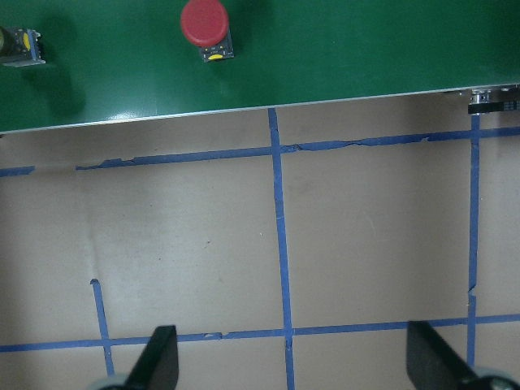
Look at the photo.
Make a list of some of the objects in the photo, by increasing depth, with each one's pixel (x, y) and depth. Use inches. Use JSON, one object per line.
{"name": "red push button", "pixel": [204, 23], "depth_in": 12.0}
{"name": "green board", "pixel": [117, 60], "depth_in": 14.8}

